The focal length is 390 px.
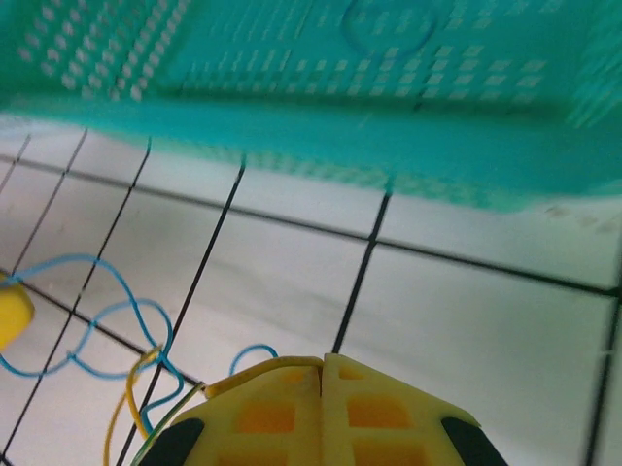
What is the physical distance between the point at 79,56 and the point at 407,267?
0.869ft

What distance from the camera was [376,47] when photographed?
23.0 centimetres

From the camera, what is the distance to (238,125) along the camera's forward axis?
4.07 inches

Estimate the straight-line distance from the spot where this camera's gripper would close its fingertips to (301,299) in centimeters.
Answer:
10.4

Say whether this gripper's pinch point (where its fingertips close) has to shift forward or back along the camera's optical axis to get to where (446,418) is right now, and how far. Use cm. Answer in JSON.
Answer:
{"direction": "back", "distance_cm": 3.1}

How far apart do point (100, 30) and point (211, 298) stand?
21.3cm

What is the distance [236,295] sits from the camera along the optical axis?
0.706 feet

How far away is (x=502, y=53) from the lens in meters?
0.192

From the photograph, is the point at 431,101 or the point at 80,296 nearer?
the point at 431,101

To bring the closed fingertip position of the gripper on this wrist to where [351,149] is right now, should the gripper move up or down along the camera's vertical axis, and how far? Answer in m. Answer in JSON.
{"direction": "up", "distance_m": 0.054}

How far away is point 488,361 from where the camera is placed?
152mm

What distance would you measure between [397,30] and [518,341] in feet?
0.603

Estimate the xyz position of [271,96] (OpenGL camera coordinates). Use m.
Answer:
(-0.026, 0.094, -0.255)

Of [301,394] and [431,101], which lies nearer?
[301,394]

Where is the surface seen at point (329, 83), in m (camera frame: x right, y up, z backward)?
(0.012, 0.095, -0.236)

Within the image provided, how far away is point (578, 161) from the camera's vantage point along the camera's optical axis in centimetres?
6.4

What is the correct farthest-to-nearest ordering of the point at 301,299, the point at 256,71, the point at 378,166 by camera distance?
the point at 256,71 > the point at 301,299 > the point at 378,166

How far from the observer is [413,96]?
0.207 meters

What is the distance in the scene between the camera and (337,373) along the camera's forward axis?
80 millimetres

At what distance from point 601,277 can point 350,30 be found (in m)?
0.198

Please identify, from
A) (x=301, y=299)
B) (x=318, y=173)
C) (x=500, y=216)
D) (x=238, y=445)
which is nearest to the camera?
(x=238, y=445)

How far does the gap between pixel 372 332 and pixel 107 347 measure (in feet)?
0.578

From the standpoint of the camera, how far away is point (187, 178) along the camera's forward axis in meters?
0.267

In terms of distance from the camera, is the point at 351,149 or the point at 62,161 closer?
the point at 351,149

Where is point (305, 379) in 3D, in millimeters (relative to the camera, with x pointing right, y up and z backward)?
(-1, -29, -78)

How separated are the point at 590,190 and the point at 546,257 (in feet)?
0.345

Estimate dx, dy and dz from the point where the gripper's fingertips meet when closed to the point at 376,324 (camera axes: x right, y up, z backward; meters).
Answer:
(0.028, -0.006, -0.083)
